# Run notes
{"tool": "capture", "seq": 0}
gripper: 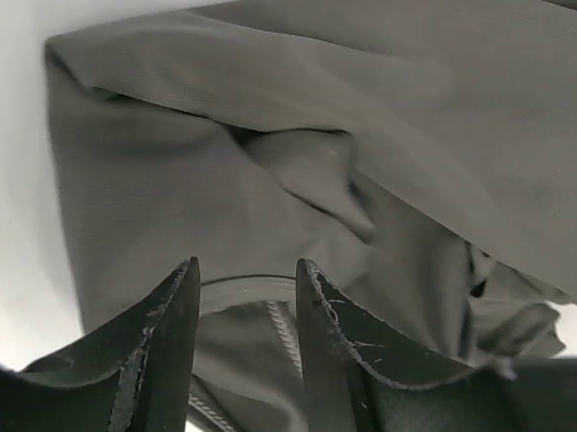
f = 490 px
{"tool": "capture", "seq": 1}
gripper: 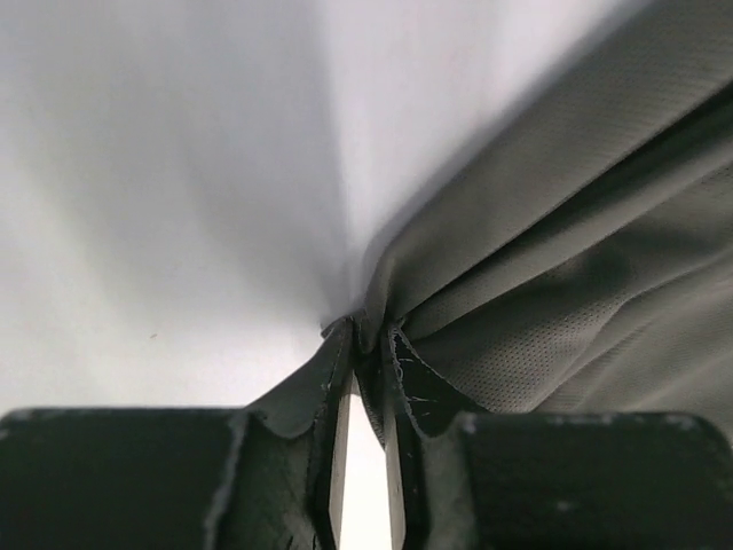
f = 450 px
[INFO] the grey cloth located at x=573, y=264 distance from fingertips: 6.8 cm
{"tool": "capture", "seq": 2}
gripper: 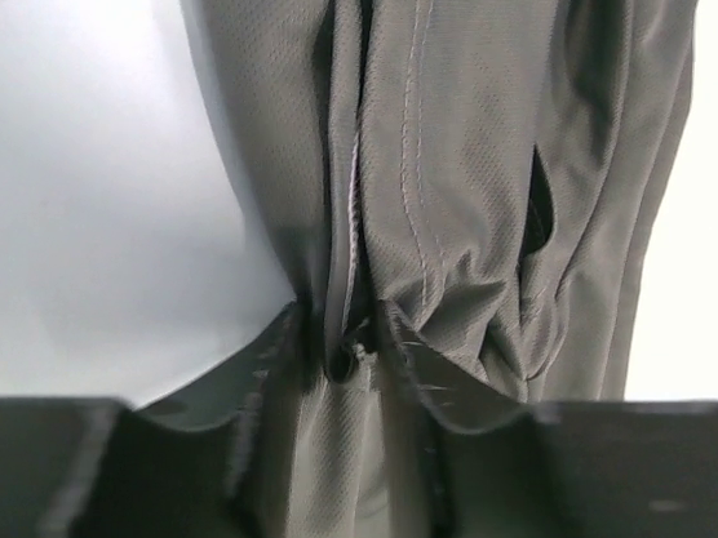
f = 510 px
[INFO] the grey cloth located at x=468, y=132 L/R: right
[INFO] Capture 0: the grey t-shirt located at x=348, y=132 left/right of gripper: right
